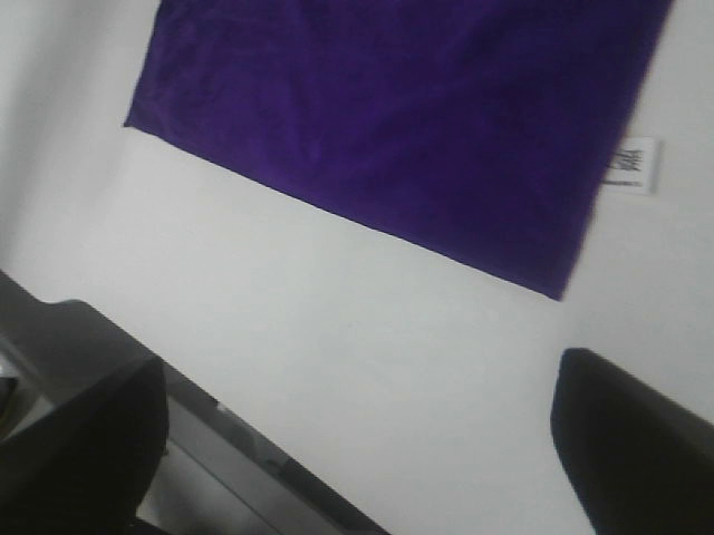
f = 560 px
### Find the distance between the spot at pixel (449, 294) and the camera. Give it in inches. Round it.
The depth is 11 in.

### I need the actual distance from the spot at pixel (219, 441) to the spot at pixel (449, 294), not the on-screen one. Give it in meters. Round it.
I'd say 0.18 m.

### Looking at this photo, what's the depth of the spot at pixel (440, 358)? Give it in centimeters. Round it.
28 cm or so.

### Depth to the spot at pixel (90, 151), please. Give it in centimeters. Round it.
I'd estimate 45 cm.

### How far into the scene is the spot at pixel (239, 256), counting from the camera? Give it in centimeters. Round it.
36 cm, roughly.

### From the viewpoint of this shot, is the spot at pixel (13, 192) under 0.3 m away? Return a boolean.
False

